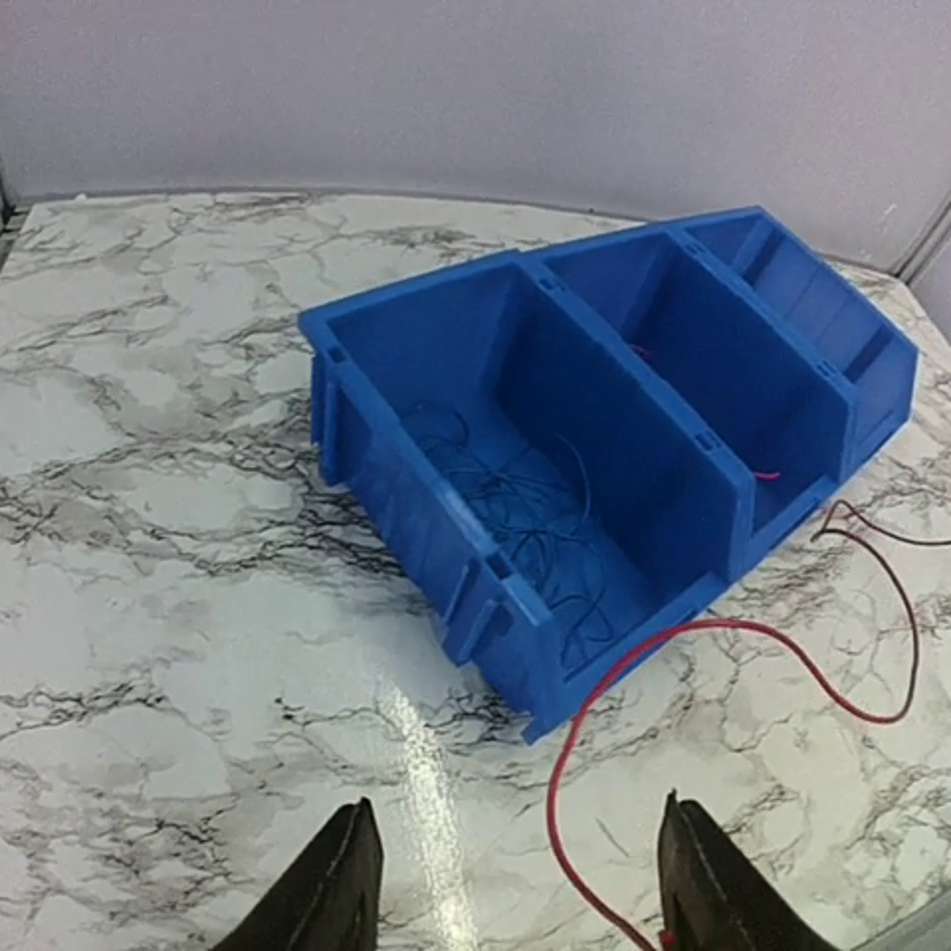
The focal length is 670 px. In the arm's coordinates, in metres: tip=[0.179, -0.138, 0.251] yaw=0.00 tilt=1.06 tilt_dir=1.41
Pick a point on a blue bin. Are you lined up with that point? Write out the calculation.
Blue bin: at (577, 430)
Where the gripper would land if lowered vertically: (390, 874)
Error right in the image: about 0.095 m
Error up in the image: about 0.257 m
Image right, in the arm's axes = (cos(yaw), sin(yaw)) = (cos(0.00), sin(0.00)) = (1.000, 0.000)
Image up, in the arm's axes = (-sin(yaw), cos(yaw)) = (0.000, 1.000)
Move = error right * image right + error up * image up = 0.095 * (1.000, 0.000) + 0.257 * (0.000, 1.000) = (0.095, 0.257) m
New position = tip + move = (0.179, -0.138) + (0.095, 0.257) = (0.274, 0.119) m
Length of the move = sqrt(0.095^2 + 0.257^2) = 0.274 m
Lined up (within 0.02 m)? 0.274 >= 0.02, so no
